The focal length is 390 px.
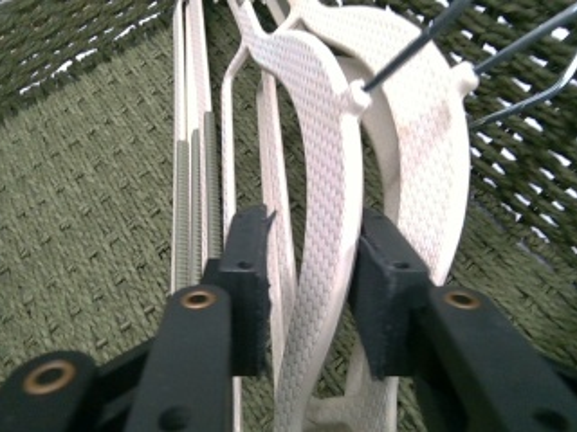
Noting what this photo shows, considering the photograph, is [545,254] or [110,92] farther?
[110,92]

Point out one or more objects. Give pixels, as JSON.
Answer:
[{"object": "white hanger", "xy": [327, 189]}]

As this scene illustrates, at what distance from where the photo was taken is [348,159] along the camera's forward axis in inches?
3.40

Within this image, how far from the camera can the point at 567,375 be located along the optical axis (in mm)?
65

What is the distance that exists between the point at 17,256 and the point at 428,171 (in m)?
0.220

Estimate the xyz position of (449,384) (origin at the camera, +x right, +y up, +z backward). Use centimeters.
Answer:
(2.6, -2.8, -6.5)

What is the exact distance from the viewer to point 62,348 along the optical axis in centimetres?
18.4

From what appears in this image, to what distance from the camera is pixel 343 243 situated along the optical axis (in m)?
0.087

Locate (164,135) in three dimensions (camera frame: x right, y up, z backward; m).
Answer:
(-0.075, 0.049, -0.233)

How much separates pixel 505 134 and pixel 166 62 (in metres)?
0.208

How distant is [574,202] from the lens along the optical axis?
0.157m

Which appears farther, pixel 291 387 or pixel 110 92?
pixel 110 92

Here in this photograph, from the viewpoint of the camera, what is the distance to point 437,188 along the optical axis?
8.9cm

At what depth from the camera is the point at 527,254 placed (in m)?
0.185

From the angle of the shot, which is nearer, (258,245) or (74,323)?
(258,245)

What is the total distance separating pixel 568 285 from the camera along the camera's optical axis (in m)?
0.178

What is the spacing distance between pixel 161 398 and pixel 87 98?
0.839 ft

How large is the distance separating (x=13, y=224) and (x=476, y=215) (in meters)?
0.252
